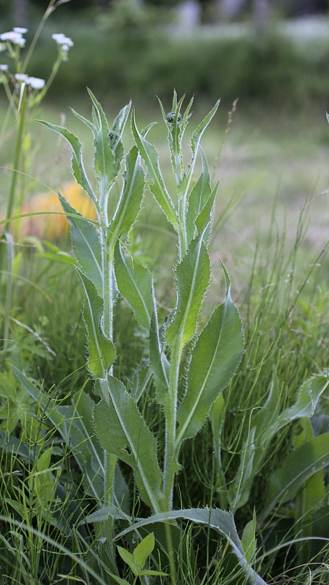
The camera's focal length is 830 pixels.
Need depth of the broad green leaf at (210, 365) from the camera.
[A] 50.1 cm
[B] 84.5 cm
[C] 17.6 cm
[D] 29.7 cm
B
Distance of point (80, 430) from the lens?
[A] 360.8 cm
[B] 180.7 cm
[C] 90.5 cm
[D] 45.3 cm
C
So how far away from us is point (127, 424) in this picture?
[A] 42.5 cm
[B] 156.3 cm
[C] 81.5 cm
C
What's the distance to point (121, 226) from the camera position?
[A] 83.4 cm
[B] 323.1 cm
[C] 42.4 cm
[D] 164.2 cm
A
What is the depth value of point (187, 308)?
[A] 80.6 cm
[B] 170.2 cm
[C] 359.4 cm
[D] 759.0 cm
A
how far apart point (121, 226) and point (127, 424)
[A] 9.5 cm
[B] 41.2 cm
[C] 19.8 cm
C
